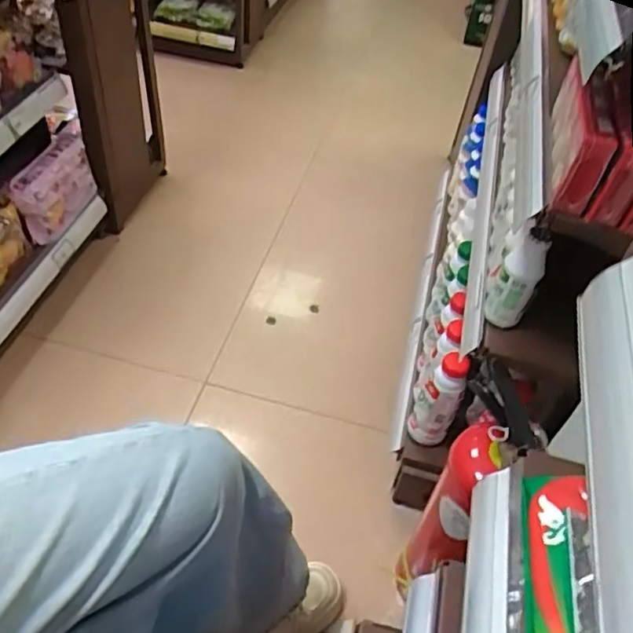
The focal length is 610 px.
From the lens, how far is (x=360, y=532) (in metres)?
1.102

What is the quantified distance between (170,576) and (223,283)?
950 millimetres

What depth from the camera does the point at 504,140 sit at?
3.703 feet

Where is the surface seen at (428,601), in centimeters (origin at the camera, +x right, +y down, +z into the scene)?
(11.1, 28.3, 60.0)

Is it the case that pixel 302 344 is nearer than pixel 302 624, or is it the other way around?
pixel 302 624

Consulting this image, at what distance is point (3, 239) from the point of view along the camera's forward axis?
1097 millimetres

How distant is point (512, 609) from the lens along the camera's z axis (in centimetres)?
38.7

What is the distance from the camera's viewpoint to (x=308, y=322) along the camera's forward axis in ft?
4.511

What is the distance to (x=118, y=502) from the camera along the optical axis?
47.4 centimetres

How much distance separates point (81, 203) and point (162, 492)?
37.25 inches

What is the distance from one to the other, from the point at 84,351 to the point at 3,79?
0.512 m

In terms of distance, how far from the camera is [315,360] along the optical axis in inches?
52.36

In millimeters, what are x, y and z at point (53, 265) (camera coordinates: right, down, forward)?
(-513, -101, 1184)

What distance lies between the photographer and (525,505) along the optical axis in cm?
42.4

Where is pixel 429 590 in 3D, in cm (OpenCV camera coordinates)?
(11.4, 27.5, 60.7)

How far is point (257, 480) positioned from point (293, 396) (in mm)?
643

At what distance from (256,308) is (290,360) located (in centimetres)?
15.3

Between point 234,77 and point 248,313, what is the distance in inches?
43.77

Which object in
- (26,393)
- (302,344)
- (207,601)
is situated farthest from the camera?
(302,344)

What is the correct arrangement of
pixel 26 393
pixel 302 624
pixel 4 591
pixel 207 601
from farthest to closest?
pixel 26 393
pixel 302 624
pixel 207 601
pixel 4 591

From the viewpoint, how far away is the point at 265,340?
1327mm

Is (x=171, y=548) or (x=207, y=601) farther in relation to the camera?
(x=207, y=601)

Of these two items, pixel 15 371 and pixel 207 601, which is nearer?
pixel 207 601
